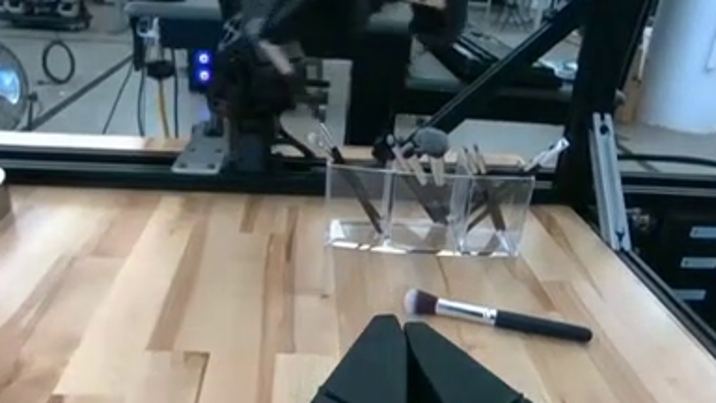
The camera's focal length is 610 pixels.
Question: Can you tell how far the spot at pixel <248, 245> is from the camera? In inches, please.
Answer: approx. 21.5 inches

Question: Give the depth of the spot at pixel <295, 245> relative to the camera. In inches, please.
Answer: approx. 21.8 inches

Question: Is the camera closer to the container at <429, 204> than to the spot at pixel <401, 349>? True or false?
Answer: false

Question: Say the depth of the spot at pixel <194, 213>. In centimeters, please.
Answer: approx. 60.2 centimeters

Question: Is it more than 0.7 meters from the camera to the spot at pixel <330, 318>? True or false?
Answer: false

